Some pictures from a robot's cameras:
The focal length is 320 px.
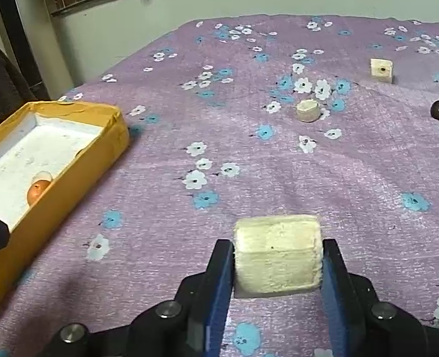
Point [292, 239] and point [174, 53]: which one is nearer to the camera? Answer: point [292, 239]
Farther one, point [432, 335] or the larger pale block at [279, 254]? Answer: the larger pale block at [279, 254]
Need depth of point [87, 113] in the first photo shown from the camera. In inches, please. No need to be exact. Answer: 16 inches
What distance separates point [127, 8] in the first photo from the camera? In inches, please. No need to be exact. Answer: 62 inches
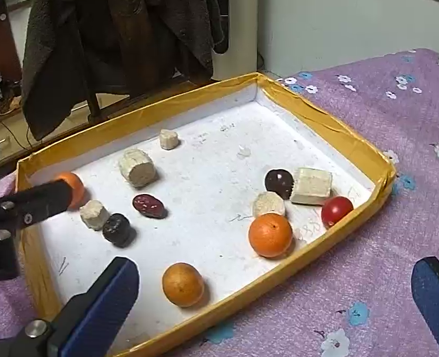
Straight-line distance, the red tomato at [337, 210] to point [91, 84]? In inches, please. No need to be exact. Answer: 35 inches
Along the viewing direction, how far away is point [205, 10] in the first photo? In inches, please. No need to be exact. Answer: 55 inches
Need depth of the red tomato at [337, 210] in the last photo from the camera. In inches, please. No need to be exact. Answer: 10 inches
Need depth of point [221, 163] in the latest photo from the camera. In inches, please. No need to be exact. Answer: 13 inches
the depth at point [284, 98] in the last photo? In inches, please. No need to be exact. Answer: 15 inches
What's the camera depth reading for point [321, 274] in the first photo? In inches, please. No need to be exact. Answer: 4 inches
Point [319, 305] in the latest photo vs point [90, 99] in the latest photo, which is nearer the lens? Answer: point [319, 305] in the latest photo
